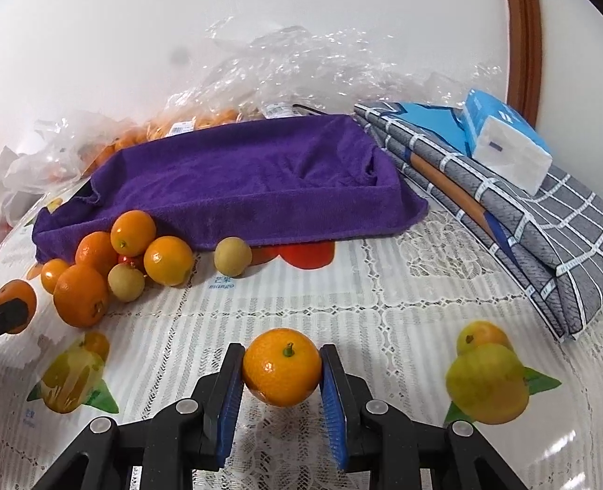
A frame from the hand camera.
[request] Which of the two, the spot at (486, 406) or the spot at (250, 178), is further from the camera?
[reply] The spot at (250, 178).
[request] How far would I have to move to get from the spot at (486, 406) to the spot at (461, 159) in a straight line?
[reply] 18.4 cm.
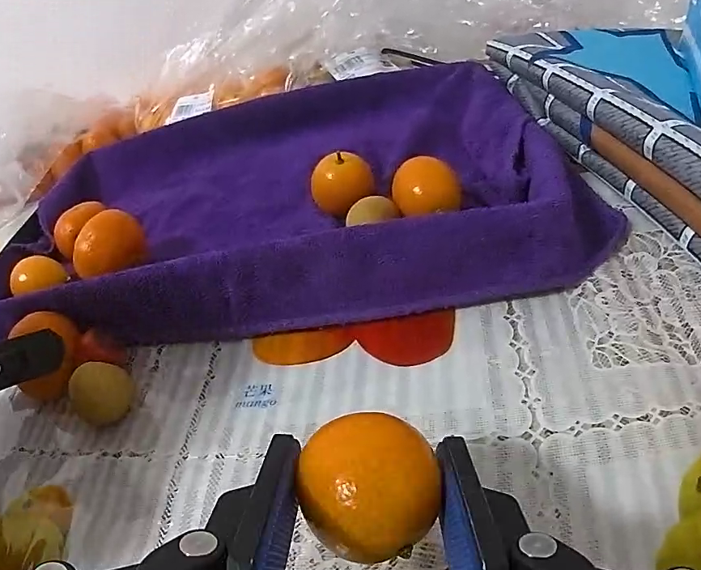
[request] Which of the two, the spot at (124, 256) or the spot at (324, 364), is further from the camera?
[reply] The spot at (124, 256).
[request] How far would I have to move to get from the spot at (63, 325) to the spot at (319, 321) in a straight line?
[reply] 11.7 cm.
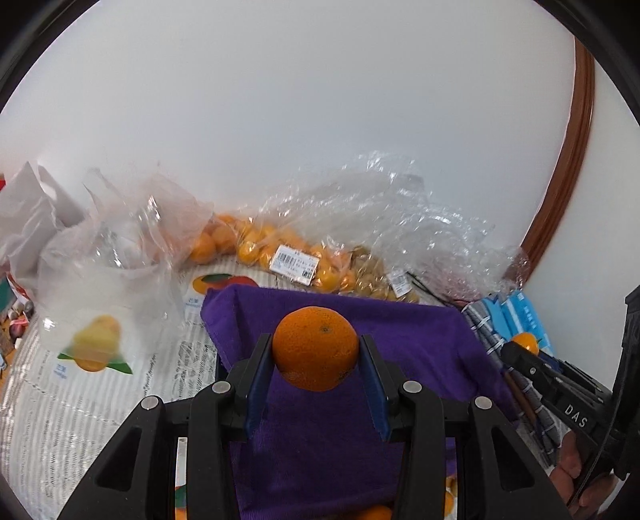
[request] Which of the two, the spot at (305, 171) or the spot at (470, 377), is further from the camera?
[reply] The spot at (305, 171).
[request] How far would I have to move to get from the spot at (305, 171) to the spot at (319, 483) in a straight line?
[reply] 38.0 cm.
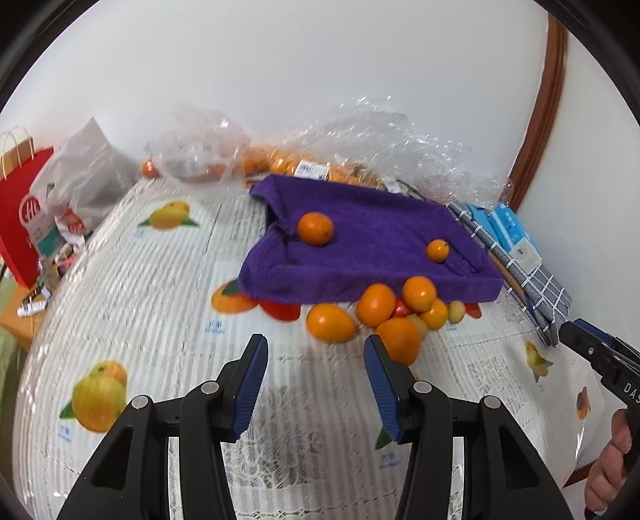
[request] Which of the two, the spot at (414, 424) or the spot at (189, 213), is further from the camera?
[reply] The spot at (189, 213).
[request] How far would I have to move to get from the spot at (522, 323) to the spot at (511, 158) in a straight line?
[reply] 57.9 cm.
